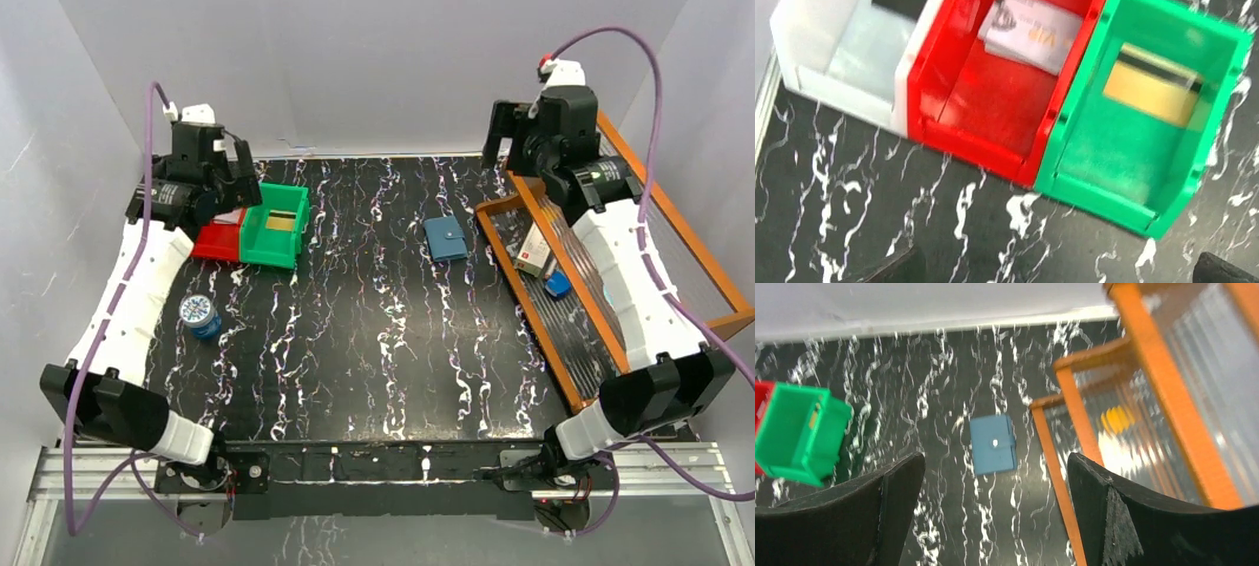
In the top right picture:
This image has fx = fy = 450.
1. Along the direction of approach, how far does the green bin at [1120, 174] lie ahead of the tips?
21.3cm.
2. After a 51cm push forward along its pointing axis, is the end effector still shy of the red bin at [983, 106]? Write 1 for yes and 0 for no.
0
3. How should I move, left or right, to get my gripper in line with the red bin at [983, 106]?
Left.
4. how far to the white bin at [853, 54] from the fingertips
38.6cm.
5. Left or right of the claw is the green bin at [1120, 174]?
Right.
